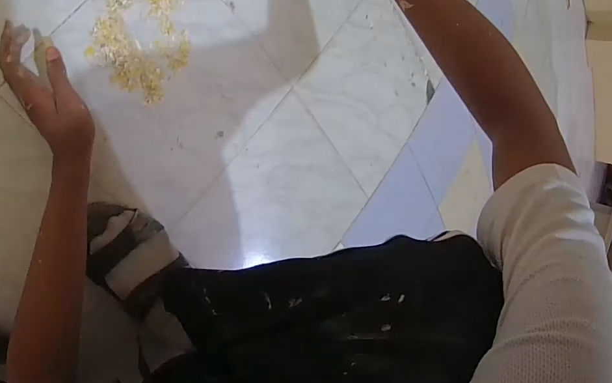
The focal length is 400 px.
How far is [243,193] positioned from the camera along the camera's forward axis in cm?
59.9

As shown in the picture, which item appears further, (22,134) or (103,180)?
(103,180)

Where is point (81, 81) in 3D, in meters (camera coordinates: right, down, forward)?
(-0.261, -0.127, 0.405)

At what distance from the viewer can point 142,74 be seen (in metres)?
0.451

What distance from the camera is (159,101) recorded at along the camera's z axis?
18.68 inches

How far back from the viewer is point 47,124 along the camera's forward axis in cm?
33.0

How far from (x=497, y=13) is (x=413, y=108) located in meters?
0.540

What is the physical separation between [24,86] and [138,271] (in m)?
0.270

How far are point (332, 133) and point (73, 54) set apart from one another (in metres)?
0.438

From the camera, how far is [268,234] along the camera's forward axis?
0.651 meters

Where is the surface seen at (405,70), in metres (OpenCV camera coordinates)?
(0.215, -0.234, 0.782)

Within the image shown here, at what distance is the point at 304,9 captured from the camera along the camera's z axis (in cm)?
58.5

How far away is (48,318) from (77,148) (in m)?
0.178

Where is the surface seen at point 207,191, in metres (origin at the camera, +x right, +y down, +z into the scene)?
(-0.139, 0.000, 0.558)

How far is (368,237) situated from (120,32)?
620mm

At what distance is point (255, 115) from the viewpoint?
1.888 ft

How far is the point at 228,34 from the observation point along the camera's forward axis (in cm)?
51.4

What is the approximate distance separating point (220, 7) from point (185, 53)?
84 mm

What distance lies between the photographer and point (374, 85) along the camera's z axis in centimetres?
72.8
